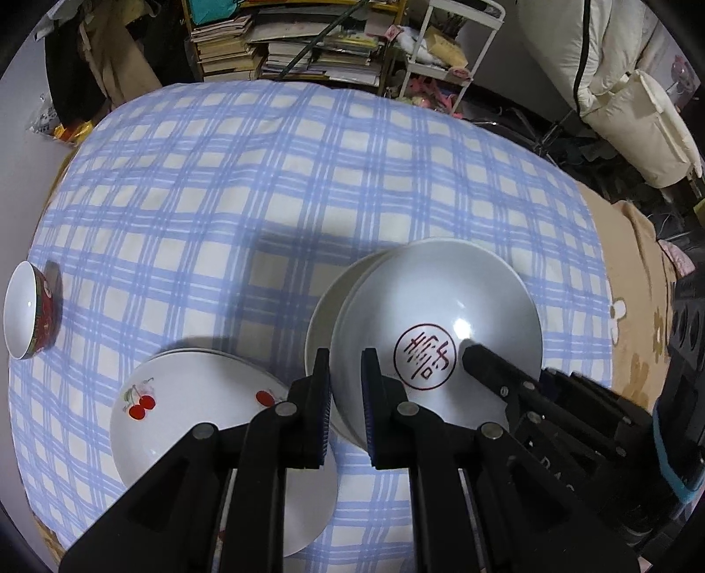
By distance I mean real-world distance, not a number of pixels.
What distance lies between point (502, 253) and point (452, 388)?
0.171 meters

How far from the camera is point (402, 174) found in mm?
262

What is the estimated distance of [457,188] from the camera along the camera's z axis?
0.876ft

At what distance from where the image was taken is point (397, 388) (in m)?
0.093

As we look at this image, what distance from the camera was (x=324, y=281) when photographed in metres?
0.222

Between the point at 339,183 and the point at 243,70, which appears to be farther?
the point at 243,70

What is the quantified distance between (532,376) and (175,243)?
0.290 m

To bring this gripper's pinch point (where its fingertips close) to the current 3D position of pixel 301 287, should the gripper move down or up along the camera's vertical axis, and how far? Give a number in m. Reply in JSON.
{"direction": "up", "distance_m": 0.035}

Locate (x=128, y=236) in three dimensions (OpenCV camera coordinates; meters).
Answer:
(-0.223, -0.051, 0.206)

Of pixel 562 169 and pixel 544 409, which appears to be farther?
pixel 562 169

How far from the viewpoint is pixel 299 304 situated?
214 millimetres

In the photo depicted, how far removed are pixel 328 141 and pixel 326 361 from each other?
9.55 inches

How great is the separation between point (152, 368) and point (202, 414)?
54 millimetres

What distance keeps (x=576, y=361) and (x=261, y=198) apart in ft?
1.275

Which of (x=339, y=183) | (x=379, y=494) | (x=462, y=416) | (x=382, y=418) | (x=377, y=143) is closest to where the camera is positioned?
(x=382, y=418)

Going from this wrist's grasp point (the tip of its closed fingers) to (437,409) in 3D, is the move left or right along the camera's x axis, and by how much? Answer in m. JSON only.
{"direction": "right", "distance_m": 0.055}

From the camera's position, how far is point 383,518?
0.175 meters

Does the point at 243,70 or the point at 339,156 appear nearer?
the point at 339,156

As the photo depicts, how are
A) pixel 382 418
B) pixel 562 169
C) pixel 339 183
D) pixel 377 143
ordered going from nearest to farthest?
1. pixel 382 418
2. pixel 339 183
3. pixel 377 143
4. pixel 562 169

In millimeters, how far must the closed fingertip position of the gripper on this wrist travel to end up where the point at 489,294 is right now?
88

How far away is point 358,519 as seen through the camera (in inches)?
6.78

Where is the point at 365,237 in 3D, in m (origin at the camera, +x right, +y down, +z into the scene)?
(0.014, -0.044, 0.237)

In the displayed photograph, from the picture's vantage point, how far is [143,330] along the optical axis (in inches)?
7.46

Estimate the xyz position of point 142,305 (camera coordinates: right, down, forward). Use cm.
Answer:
(-18.7, 1.7, 19.4)

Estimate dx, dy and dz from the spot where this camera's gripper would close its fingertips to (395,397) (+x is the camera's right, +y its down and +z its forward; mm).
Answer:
(17, 4, -43)

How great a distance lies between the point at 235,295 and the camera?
0.207 metres

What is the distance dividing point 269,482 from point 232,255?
195 millimetres
